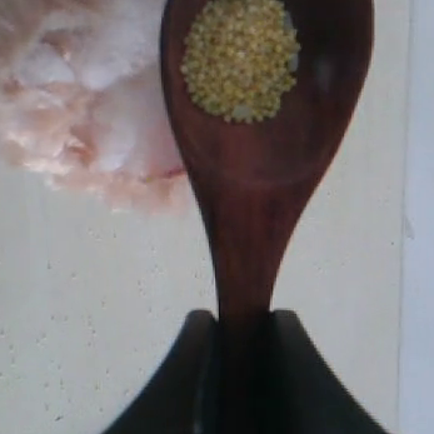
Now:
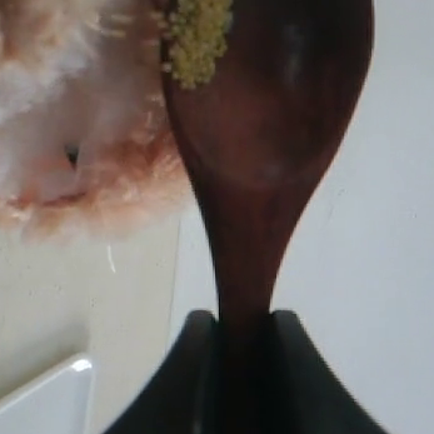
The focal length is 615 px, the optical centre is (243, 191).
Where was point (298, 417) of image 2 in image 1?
on the gripper
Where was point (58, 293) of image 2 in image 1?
hidden
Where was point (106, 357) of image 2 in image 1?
hidden
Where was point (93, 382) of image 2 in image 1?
hidden
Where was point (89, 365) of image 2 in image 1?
hidden
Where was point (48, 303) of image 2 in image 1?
hidden
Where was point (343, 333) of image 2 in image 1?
out of view
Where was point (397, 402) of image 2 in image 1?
out of view
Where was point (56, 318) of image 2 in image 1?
hidden
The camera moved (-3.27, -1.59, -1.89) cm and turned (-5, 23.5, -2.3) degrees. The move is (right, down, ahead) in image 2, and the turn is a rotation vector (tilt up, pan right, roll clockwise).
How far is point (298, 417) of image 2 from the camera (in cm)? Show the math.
Match in image 1: it moves with the camera, so can't triangulate
Depth by eye ≈ 8.0 cm
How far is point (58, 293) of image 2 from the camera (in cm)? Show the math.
Match in image 1: hidden, so can't triangulate
Depth by eye ≈ 46.7 cm
